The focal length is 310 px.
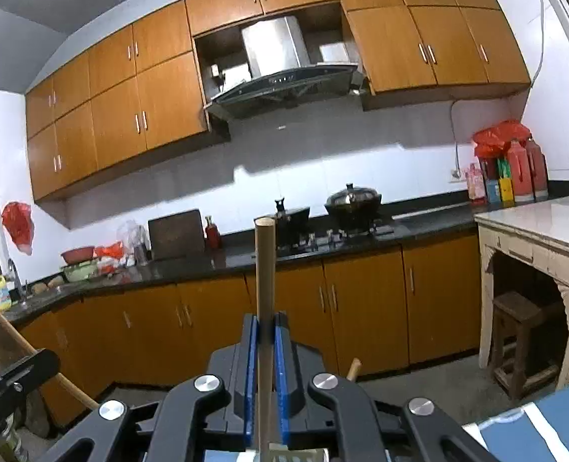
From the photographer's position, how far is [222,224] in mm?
2092

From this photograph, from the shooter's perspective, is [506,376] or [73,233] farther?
[73,233]

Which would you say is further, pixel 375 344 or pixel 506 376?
pixel 375 344

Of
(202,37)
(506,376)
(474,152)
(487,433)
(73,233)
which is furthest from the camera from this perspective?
(73,233)

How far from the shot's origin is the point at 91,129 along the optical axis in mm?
1741

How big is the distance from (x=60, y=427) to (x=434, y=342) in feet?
7.199

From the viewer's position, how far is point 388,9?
4.574ft

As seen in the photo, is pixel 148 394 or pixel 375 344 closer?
pixel 375 344

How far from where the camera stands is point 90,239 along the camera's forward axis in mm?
2272

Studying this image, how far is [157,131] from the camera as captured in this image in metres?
1.679

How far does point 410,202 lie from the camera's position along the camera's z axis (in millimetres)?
1888

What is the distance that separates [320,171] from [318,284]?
812 millimetres

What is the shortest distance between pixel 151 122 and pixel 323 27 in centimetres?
129.8

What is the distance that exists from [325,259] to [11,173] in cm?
243.3

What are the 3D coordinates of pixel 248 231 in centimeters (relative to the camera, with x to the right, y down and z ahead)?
(-24.3, 0.3, 206.5)

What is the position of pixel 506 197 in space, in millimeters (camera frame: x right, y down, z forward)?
(1392, -224, 1566)

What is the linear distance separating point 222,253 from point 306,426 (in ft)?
6.142

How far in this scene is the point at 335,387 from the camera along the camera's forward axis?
0.074 metres

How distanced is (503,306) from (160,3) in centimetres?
266.5

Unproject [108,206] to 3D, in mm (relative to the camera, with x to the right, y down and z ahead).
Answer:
(-1416, -209, 2215)

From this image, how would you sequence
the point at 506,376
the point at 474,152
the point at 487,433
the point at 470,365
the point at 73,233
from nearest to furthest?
the point at 487,433
the point at 506,376
the point at 470,365
the point at 474,152
the point at 73,233

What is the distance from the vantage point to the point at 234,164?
2032mm

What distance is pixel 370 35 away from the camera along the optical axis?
1.441 metres
